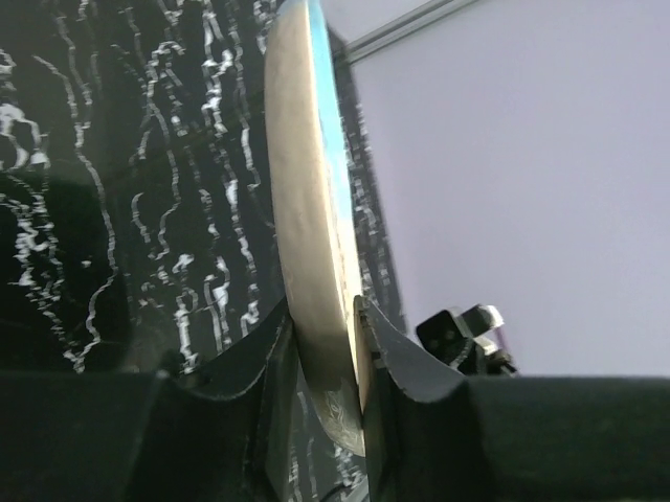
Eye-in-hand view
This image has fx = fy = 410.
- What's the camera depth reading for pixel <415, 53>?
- I'd estimate 73.7 cm.
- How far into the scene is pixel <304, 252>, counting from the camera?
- It's roughly 10.7 cm from the lens.
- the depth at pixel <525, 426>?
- That's 3.2 cm.
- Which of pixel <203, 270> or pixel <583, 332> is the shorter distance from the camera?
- It's pixel <203, 270>.
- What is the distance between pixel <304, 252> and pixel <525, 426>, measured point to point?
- 8.0 cm
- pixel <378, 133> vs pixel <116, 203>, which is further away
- Pixel <378, 133> lies farther out.
